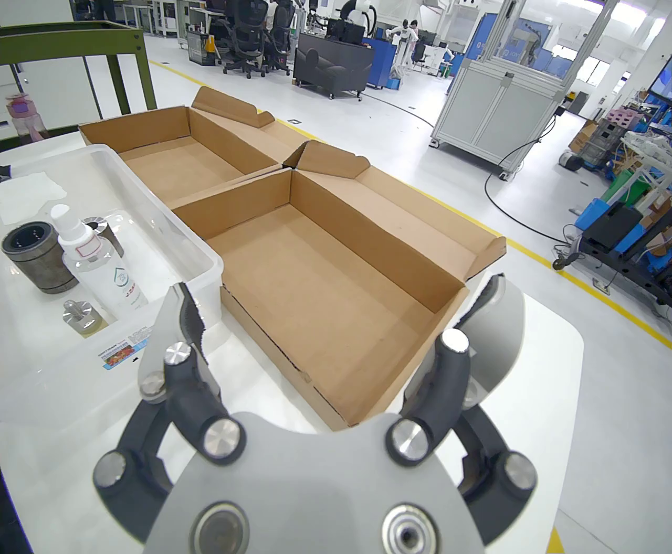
Estimate depth: the spot at pixel 74,499. Use centimeters. Format: JSON
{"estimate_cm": 17.4}
When you look at this photo, can you tell me which of the two, the spot at pixel 515,437 or the spot at pixel 77,356, is positioned farther away from the camera that took it? Format: JSON
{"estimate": "spot at pixel 515,437"}
Seen from the camera, which is farther off, the spot at pixel 292,316 or the spot at pixel 566,204? Format: JSON
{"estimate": "spot at pixel 566,204"}
whats closer to the camera the spot at pixel 568,77 or the spot at pixel 424,251
Format: JSON
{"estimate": "spot at pixel 424,251"}
what is distance between the spot at pixel 566,204 and the spot at pixel 568,77
Use centimeters. Format: JSON
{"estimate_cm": 120.2}
